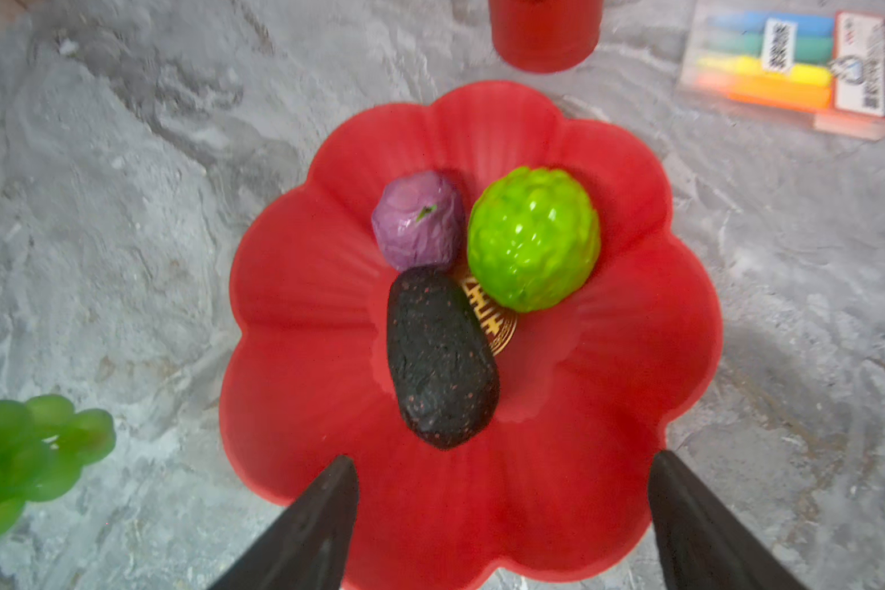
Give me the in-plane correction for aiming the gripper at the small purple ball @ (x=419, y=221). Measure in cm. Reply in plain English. You'd go 4.1 centimetres to the left and 1.0 centimetres up.
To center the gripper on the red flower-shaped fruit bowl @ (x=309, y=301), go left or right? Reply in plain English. For the red flower-shaped fruit bowl, it's left.
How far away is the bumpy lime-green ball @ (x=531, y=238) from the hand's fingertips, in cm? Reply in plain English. 10.7 centimetres in a straight line.
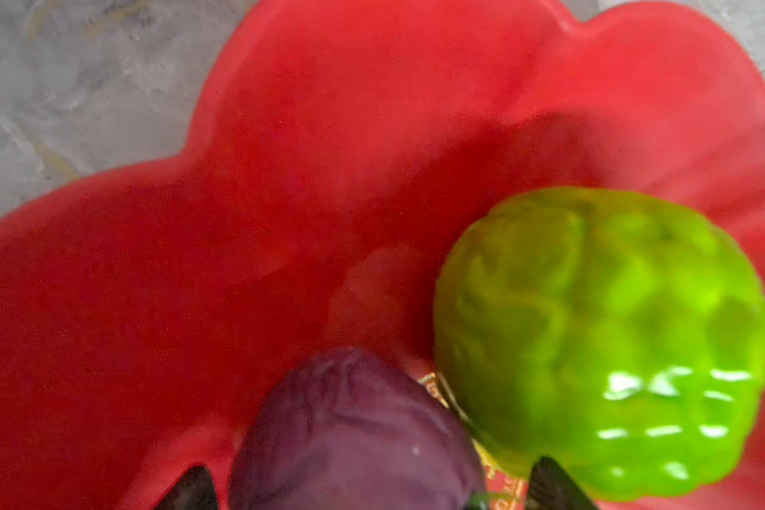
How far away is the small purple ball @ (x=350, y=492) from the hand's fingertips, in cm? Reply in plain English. 1.3 centimetres in a straight line.
